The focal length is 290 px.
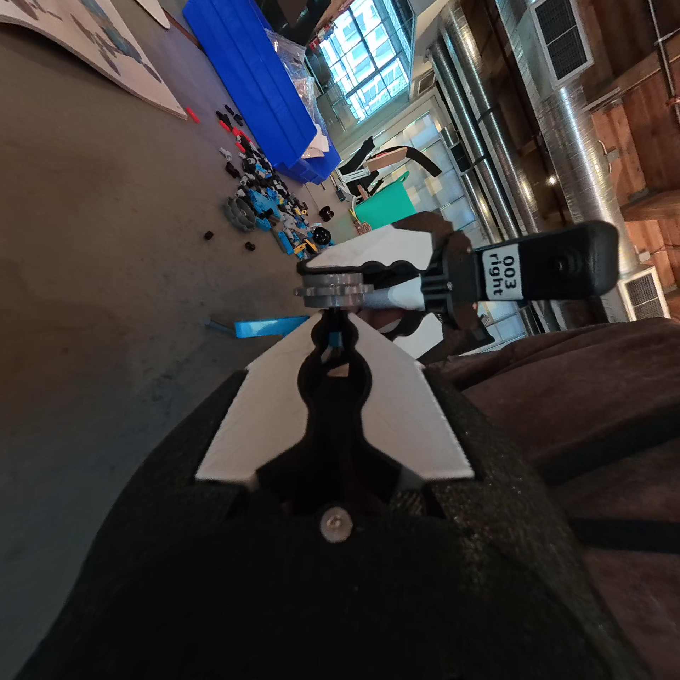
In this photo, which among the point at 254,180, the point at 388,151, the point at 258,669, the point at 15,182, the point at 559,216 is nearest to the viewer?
the point at 258,669

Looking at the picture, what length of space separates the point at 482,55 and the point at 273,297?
6.322m

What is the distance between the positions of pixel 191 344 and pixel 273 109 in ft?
1.582

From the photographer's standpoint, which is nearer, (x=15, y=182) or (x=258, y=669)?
(x=258, y=669)

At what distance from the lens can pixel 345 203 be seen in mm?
1289

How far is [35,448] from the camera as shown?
0.337ft

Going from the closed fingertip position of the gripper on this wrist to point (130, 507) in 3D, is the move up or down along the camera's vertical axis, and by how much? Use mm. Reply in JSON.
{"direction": "down", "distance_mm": 48}

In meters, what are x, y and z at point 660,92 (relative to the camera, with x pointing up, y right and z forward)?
(2.264, 2.931, 2.607)

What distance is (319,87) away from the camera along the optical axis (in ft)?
14.735

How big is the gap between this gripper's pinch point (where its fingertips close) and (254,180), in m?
0.348

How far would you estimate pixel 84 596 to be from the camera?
1.81 inches

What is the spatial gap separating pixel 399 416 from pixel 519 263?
174 millimetres

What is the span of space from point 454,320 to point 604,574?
18.4 cm

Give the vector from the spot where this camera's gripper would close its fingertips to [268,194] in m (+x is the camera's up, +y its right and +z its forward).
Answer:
(0.200, -0.106, 0.270)

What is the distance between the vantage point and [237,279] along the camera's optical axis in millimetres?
263

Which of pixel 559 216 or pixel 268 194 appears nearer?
pixel 268 194

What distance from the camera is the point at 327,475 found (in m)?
0.214

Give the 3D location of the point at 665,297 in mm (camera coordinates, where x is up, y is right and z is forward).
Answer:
(518, 3950, 3460)

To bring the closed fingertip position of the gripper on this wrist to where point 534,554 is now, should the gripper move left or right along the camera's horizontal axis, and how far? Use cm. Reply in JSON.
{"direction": "right", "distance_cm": 3.5}

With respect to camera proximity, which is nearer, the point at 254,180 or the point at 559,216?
the point at 254,180

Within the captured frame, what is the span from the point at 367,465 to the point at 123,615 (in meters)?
0.050

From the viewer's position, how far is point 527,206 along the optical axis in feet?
14.895

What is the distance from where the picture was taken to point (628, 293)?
3.092m

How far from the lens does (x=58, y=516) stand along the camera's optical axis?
10.0 centimetres

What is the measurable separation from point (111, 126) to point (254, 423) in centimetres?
26.3

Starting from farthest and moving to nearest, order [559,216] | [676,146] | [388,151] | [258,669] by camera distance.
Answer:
[559,216] → [676,146] → [388,151] → [258,669]

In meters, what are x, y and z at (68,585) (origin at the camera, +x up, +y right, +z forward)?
(-0.082, -0.091, 0.095)
